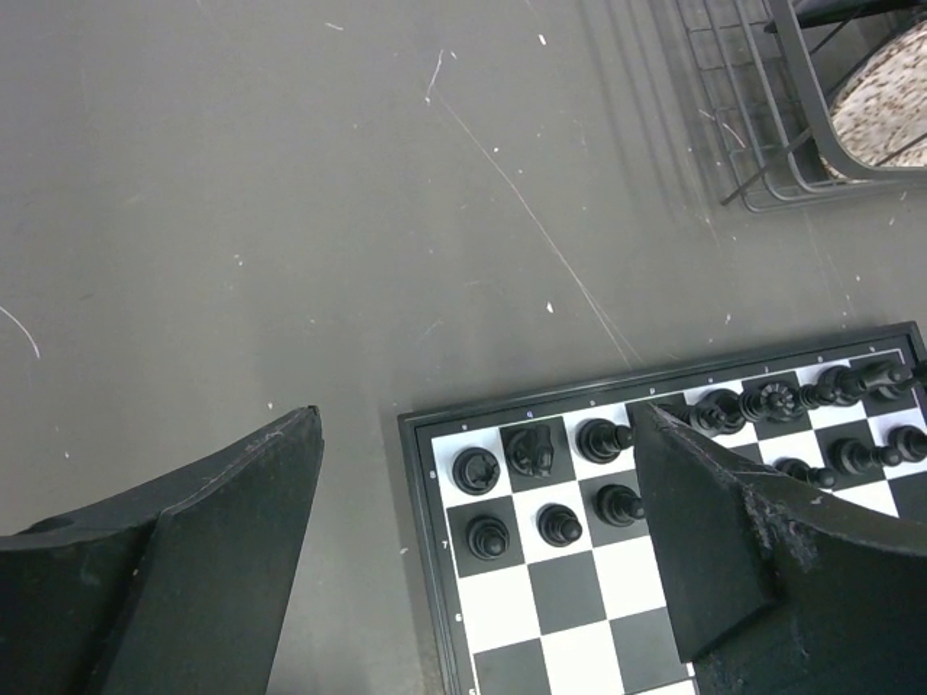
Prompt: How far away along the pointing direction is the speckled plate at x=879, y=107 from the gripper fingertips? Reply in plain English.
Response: Roughly 0.216 m ahead of the tips.

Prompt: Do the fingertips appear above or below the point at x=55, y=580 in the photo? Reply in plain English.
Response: The fingertips appear above the point at x=55, y=580 in the photo.

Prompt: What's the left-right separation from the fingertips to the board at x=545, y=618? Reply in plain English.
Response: It comes to 0.036 m to the right.

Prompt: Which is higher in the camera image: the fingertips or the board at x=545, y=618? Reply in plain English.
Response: The fingertips are higher in the camera image.

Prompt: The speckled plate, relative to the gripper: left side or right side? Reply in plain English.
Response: It's right for the speckled plate.

